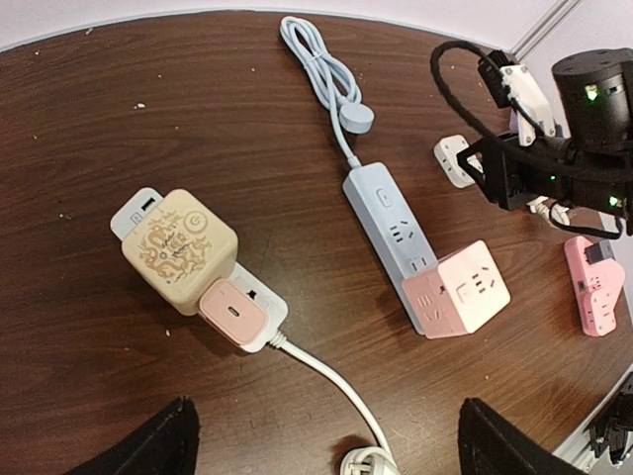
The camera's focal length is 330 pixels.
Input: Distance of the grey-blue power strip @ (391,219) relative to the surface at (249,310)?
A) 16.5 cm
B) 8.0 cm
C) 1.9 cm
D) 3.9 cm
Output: A
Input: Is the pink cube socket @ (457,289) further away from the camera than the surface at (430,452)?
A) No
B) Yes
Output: A
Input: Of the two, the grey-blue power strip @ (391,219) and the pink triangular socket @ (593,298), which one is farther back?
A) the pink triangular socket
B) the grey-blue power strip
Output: A
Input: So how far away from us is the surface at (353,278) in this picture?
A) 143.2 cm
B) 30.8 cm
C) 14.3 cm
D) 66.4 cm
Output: B
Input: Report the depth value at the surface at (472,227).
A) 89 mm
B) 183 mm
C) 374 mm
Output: C
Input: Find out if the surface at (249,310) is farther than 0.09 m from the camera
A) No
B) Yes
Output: B
